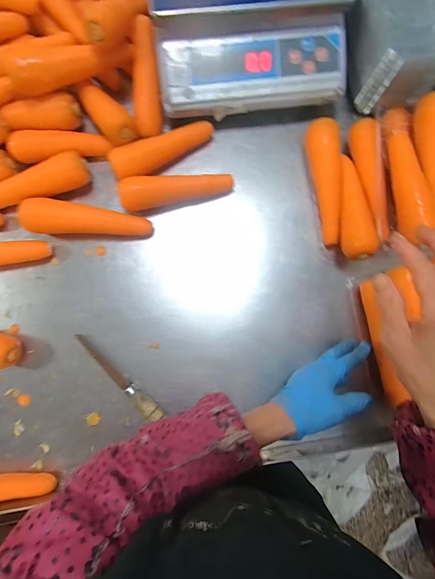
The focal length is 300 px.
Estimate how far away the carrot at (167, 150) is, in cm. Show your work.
Endpoints: (111, 166), (213, 132)
Physical span ≈ 16.6 cm
Span in pixels = √((213 − 111)² + (166 − 132)²) = 108 px
Distance from the camera = focal length × physical span ÷ span in pixels = 300 × 16.6 ÷ 108 = 46.1 cm
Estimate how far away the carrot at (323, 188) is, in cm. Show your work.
Endpoints: (324, 117), (327, 247)
Physical span ≈ 20.2 cm
Span in pixels = √((327 − 324)² + (247 − 117)²) = 130 px
Distance from the camera = focal length × physical span ÷ span in pixels = 300 × 20.2 ÷ 130 = 46.6 cm
